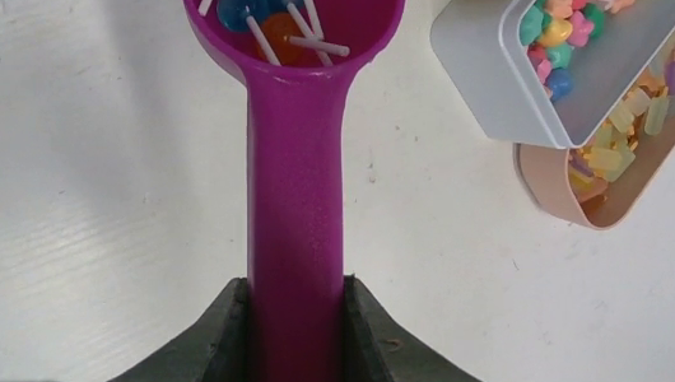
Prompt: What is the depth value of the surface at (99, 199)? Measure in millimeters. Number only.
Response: 251

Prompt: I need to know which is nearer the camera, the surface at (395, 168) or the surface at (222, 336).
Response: surface at (222, 336)

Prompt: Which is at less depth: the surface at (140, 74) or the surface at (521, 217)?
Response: surface at (140, 74)

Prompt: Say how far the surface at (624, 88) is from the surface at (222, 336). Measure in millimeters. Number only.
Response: 327

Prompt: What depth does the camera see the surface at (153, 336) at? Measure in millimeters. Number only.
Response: 277

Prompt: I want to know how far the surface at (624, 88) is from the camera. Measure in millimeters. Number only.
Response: 346

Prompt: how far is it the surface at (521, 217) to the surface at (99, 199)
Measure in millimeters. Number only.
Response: 297

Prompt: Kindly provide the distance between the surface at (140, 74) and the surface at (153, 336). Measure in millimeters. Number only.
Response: 132

